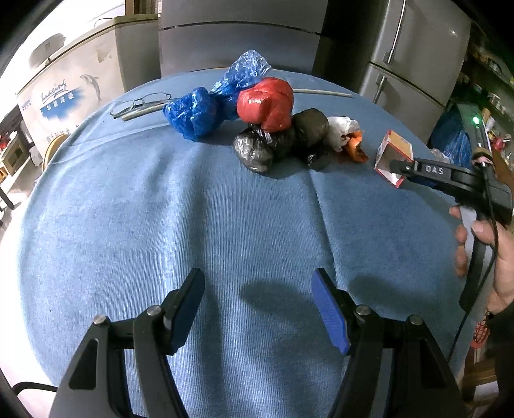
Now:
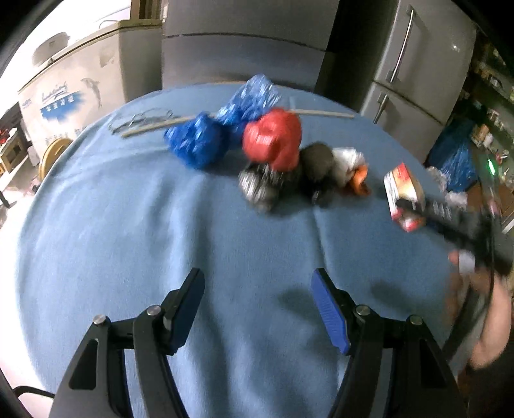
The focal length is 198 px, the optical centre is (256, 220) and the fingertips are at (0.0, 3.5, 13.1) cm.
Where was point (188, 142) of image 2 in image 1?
[185, 113]
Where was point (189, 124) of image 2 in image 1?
[185, 98]
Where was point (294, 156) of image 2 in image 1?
[285, 116]
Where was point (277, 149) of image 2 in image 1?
[268, 109]
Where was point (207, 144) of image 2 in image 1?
[203, 114]
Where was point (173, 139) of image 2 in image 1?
[171, 112]
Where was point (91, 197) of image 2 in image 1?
[92, 175]
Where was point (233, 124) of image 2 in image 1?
[227, 96]
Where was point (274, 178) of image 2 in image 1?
[268, 139]
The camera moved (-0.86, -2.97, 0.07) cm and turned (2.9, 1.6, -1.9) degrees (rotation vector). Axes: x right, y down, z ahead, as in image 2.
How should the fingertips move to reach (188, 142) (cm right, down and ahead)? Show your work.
In image 1: (185, 113)
Lens distortion: too large to triangulate
Depth by eye ≈ 19.3 cm
Right of the camera ≈ -7.4 cm
Down from the camera ≈ -8.4 cm
Offset = (right, down, depth) - fingertips = (-7.4, -8.4, 19.3) - (0.0, 3.5, 13.1) = (-7.4, -11.9, 6.2) cm
Between the fingers? no
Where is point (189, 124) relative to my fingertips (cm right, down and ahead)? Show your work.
In image 1: (185, 98)
Lens distortion: too large to triangulate
Depth by eye ≈ 19.0 cm
Right of the camera ≈ -7.4 cm
Down from the camera ≈ -10.4 cm
Offset = (right, down, depth) - fingertips = (-7.4, -10.4, 19.0) - (0.0, 3.5, 13.1) = (-7.4, -13.9, 5.9) cm
Between the fingers? no
